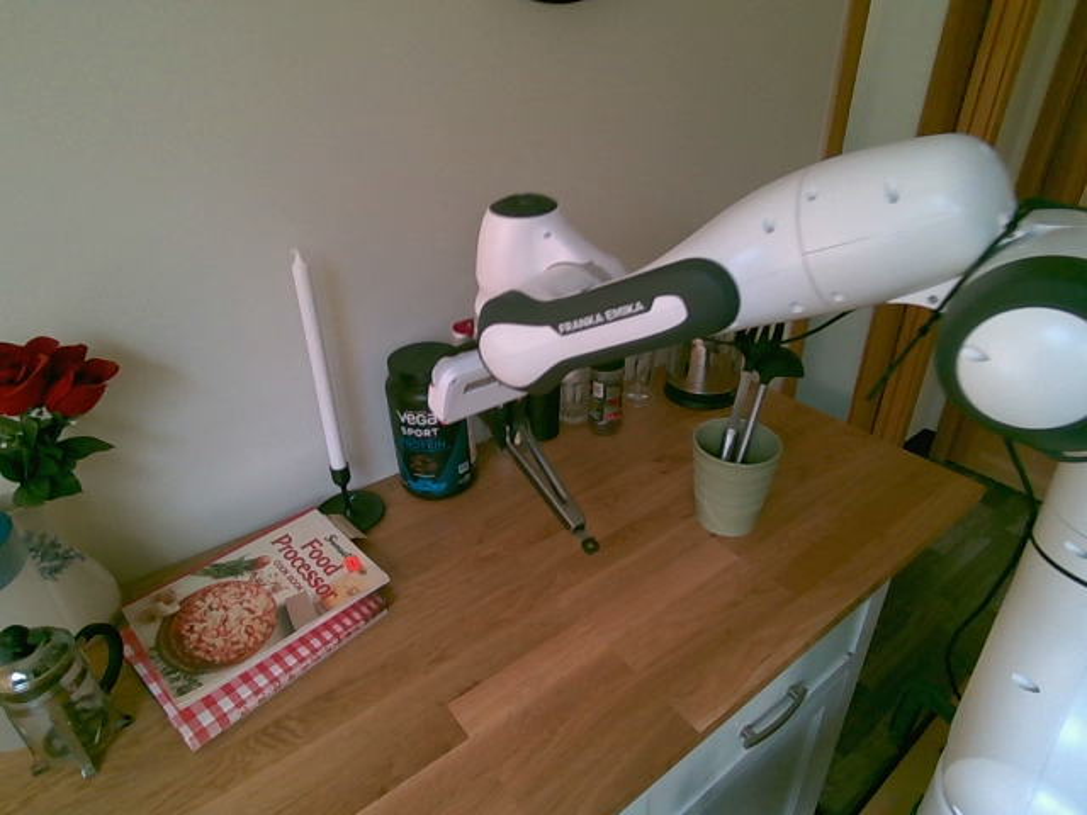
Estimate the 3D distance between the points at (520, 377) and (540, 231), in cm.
15.3
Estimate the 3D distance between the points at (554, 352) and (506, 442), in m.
0.330
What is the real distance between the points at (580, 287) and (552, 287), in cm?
2.7
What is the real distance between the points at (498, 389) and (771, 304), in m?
0.383
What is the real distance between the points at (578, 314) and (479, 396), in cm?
26.7
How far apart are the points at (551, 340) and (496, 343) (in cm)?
5.6
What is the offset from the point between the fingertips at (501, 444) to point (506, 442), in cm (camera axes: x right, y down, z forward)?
0.8, -0.3, -1.4
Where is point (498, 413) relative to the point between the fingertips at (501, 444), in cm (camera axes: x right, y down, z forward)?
0.0, -4.2, -6.5
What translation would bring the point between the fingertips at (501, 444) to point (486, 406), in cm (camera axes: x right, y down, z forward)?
-1.2, -5.1, -9.9
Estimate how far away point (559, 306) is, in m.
0.585
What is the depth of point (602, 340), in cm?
56.6
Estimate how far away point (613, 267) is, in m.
0.685
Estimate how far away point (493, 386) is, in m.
0.805
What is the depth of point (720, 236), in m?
0.509
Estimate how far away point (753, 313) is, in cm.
51.7
